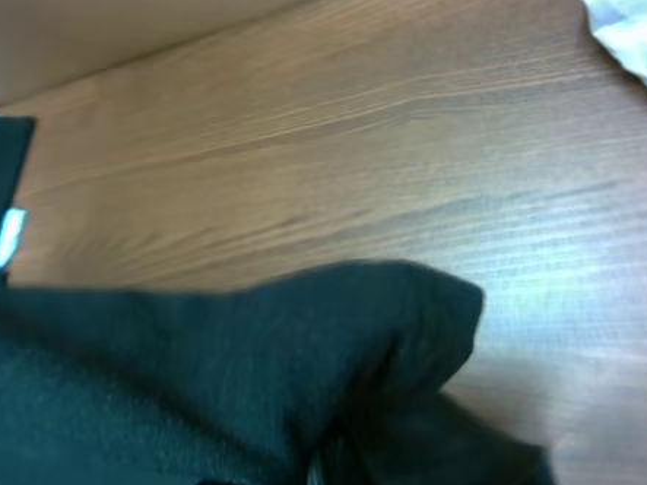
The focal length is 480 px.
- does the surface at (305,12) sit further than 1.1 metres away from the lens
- No
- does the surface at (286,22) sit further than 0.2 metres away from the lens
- Yes
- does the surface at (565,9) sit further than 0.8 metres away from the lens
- No
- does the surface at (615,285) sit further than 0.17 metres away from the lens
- Yes
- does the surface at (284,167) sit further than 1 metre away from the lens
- No
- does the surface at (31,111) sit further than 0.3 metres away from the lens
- Yes
